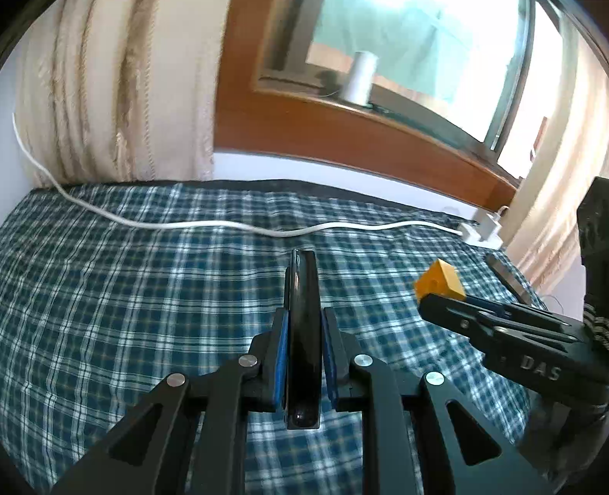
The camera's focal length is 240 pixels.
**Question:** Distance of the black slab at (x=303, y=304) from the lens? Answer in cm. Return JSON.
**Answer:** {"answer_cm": 11.7}

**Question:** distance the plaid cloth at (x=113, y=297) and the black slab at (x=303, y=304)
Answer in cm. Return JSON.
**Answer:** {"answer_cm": 19.1}

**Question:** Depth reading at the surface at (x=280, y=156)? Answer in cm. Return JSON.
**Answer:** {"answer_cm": 38.7}

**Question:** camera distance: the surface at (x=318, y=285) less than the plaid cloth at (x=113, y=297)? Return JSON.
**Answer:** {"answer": true}

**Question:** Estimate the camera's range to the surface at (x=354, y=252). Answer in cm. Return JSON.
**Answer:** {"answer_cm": 31.3}

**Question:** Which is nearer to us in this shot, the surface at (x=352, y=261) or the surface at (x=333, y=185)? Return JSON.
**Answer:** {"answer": "surface at (x=352, y=261)"}

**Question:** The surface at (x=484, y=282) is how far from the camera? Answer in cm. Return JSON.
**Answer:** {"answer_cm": 34.3}

